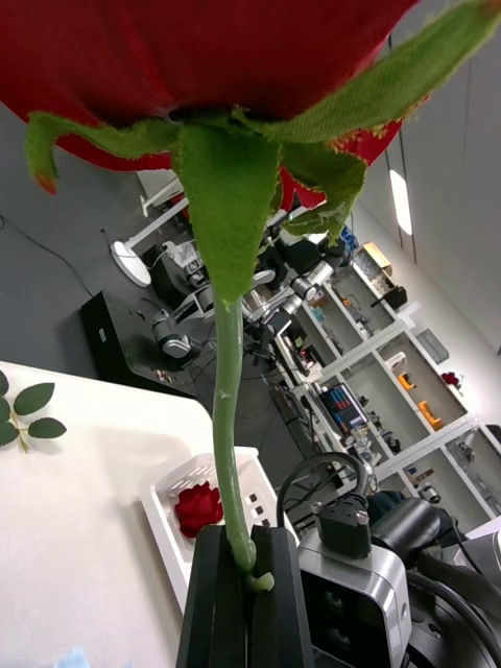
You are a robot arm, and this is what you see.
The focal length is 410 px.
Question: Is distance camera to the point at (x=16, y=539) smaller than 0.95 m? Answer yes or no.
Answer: Yes.

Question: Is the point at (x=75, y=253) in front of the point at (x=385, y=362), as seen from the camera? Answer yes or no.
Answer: Yes.

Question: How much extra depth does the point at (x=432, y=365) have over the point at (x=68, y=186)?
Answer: by 1.56 m

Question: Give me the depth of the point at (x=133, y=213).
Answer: Estimated at 4.81 m.

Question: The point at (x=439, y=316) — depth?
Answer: Roughly 5.37 m.

